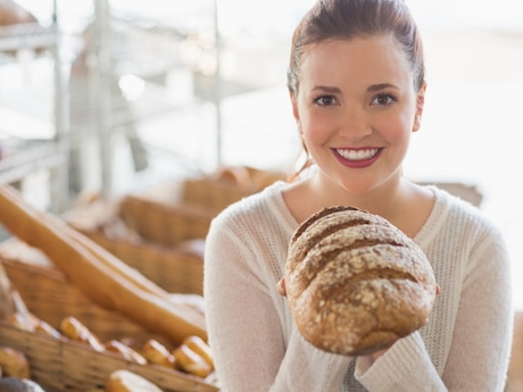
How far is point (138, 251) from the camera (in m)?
2.36
